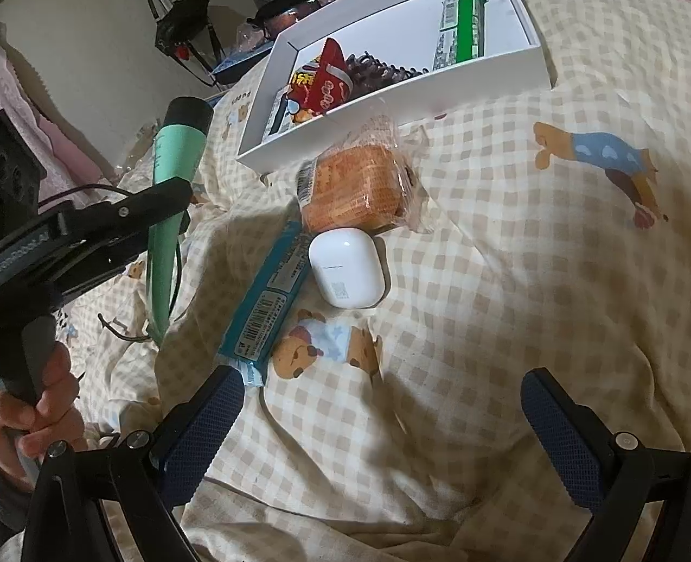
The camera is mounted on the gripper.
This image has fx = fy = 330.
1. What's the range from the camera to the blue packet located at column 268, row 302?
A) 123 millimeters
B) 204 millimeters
B)
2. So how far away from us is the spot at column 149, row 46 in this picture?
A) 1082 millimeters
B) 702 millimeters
A)
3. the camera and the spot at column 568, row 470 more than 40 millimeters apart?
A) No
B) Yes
B)
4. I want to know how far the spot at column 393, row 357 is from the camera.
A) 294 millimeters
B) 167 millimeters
B)
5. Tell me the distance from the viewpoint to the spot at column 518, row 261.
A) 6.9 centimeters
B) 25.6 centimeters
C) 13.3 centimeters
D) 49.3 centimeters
C)
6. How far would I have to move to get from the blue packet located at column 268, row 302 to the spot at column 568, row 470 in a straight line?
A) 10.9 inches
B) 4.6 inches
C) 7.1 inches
C)
